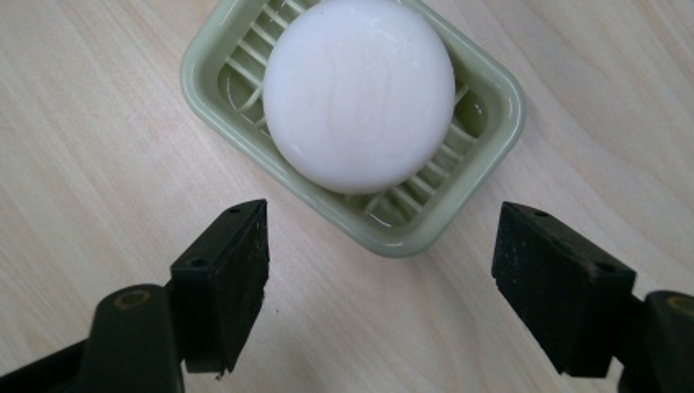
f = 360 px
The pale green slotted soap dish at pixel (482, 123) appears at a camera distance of 5.8 inches.
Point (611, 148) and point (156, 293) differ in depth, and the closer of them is point (156, 293).
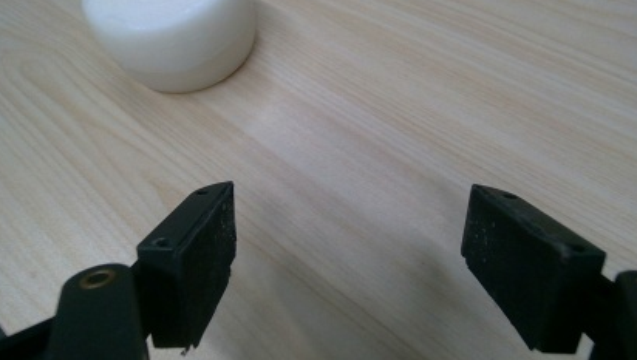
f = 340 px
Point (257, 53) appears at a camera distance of 6.2 inches.
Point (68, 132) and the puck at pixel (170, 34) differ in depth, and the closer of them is the puck at pixel (170, 34).
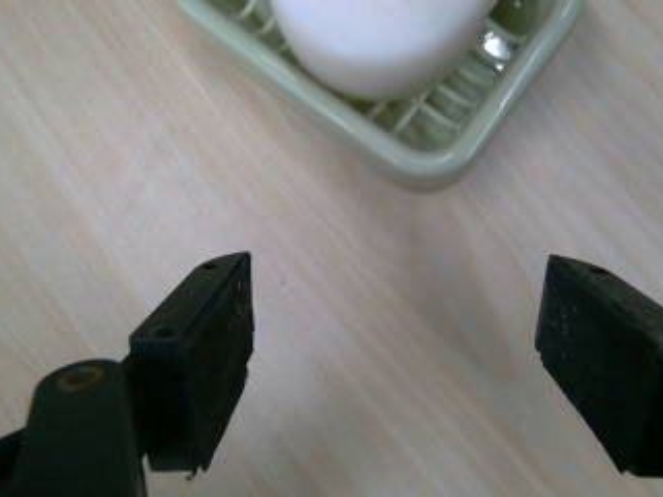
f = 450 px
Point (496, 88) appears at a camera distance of 5.4 inches.
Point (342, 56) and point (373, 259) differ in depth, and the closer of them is point (342, 56).
